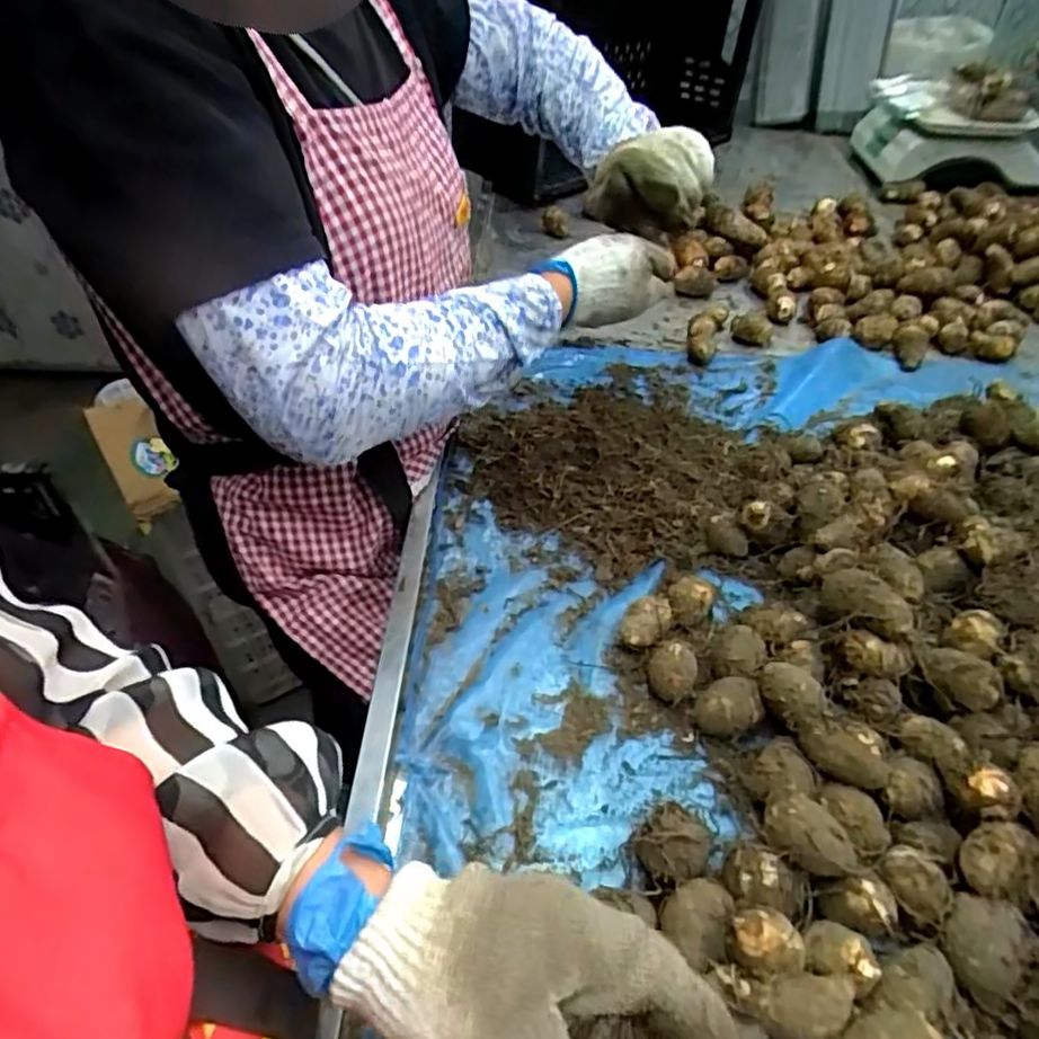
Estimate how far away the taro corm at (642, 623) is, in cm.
55.4
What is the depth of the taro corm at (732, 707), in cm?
50.4
